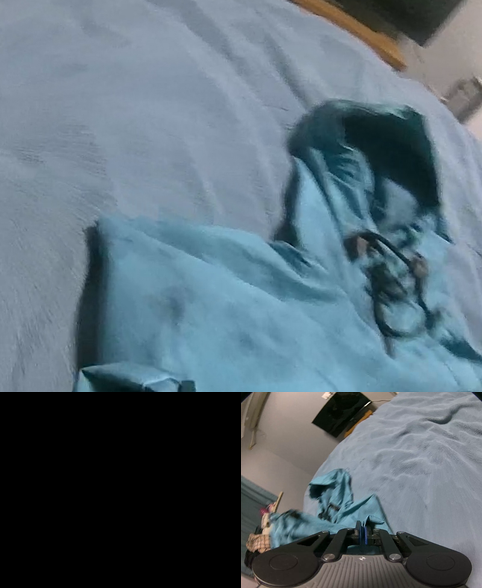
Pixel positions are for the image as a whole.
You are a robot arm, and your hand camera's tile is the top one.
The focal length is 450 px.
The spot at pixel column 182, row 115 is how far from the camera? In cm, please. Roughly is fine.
49
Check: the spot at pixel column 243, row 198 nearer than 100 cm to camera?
yes
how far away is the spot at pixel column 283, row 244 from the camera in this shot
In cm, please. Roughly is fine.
43
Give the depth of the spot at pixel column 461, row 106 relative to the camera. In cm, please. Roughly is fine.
184
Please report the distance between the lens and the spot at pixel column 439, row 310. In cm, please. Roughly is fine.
54
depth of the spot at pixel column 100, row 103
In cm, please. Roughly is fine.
44
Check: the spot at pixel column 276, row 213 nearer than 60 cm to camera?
yes
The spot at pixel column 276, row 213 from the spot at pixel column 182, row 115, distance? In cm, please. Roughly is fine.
15
